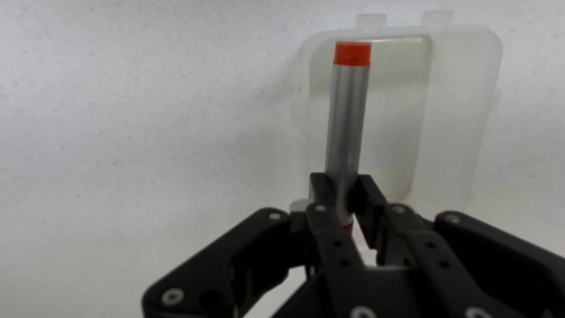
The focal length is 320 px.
What depth would a depth sensor at the camera report for the orange marker at [347, 119]? [inches] Leave out the unit.
6.0
What depth would a depth sensor at the camera report for the surface at [533, 126]? [inches] Leave out the unit.
11.9
What depth would a depth sensor at the camera report for the lunchbox at [459, 101]? [inches] Leave out the unit.
11.4
What depth would a depth sensor at the camera report for the surface at [316, 107]? [inches] Leave out the unit.
11.2
What depth would a depth sensor at the camera report for the surface at [426, 147]? [inches] Leave out the unit.
12.1
What depth would a depth sensor at the camera report for the surface at [142, 20]? [inches] Leave out the unit.
9.7
Taking depth into account, what's the distance between the lunchbox at [459, 101] and the orange marker at [347, 119]? [inches] Leave out the unit.
7.5
What's the camera depth reading for the surface at [113, 88]? [inches] Leave out the unit.
10.6
